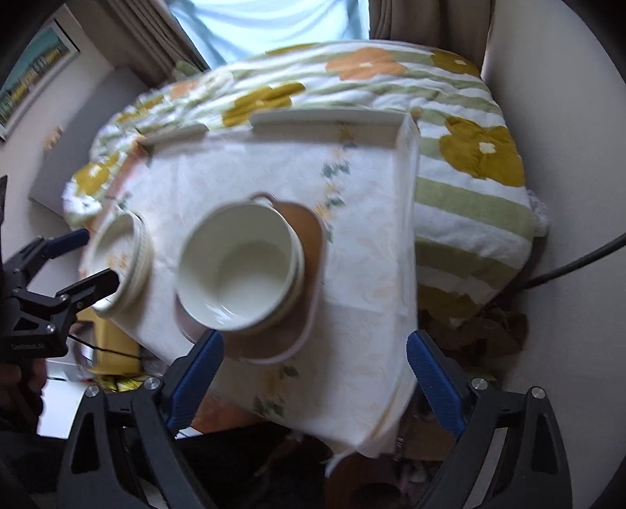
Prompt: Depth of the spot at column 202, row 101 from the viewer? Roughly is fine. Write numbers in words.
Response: Seven hundred forty-six millimetres

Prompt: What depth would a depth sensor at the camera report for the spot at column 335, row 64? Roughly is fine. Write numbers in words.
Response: Six hundred thirty-eight millimetres

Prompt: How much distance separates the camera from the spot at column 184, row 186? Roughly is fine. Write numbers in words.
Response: Three hundred forty-three millimetres

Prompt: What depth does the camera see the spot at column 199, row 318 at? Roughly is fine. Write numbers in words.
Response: One hundred seventy-six millimetres

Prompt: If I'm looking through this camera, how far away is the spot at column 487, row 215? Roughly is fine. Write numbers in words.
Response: Three hundred eighty-two millimetres

